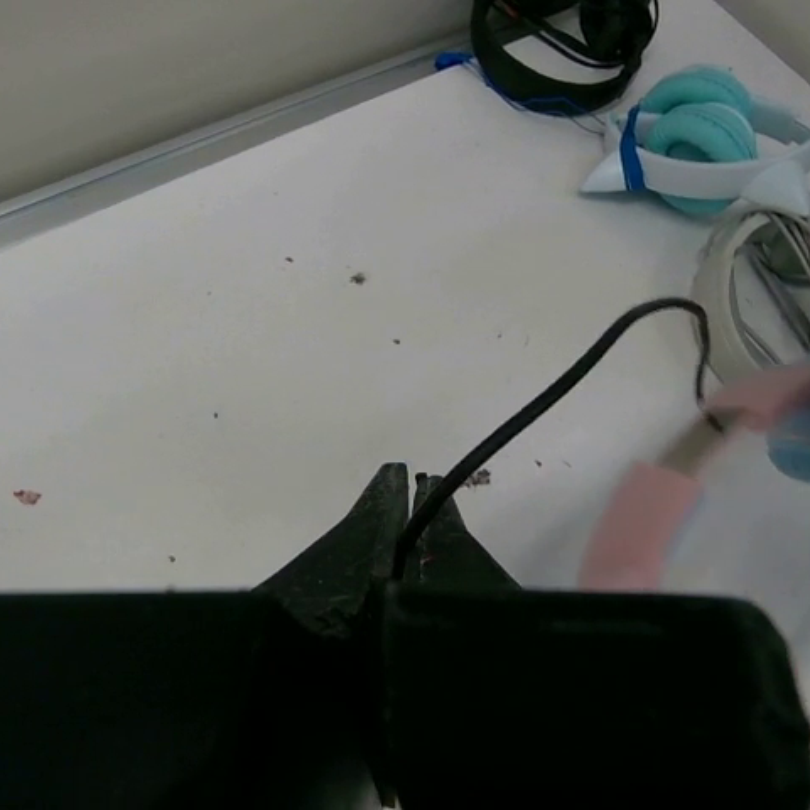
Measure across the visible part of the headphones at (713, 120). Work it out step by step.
Physical size ≈ 11.4 cm
Edges: (694, 213), (724, 69)
Apparent size = sqrt((724 - 694)^2 + (213 - 69)^2) = 147 px
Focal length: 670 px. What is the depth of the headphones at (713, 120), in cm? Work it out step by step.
Distance = focal length * physical size / apparent size = 670 * 11.4 / 147 = 52.0 cm
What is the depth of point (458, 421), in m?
0.450
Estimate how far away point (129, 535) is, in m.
0.385
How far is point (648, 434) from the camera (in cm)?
47.0
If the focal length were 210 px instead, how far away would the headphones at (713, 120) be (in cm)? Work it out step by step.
Distance = focal length * physical size / apparent size = 210 * 11.4 / 147 = 16.3 cm
